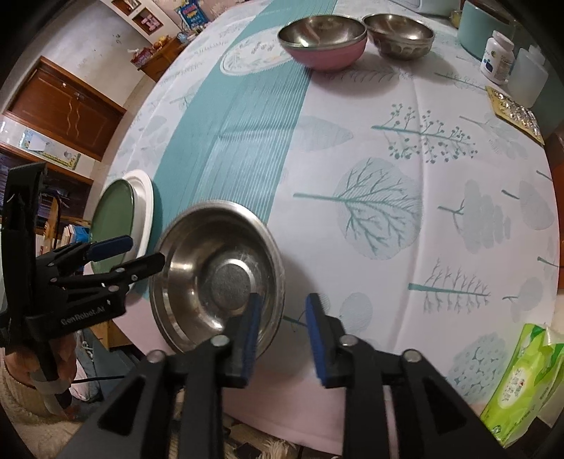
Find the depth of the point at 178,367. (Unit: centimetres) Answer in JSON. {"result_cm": 6.4}
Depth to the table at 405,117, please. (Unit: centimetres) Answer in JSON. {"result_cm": 18.3}
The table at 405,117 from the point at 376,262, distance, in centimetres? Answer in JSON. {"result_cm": 16.8}
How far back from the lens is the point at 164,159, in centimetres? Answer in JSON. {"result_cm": 29.9}
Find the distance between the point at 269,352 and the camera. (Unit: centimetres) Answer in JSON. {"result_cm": 19.1}
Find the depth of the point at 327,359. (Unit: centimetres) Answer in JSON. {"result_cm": 7.2}
